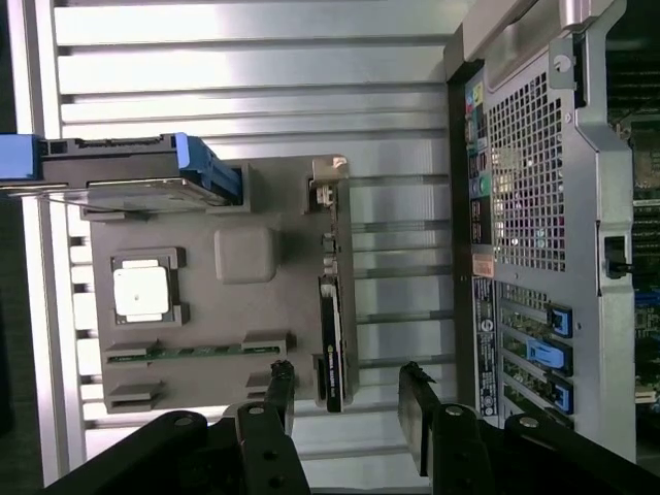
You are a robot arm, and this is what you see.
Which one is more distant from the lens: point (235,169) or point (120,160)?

Point (235,169)

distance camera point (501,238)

Approximately 28.7 centimeters

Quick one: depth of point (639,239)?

Approximately 34.0 centimeters

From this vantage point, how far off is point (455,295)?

Approximately 34.3 centimeters

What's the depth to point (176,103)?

Approximately 34.5 centimeters

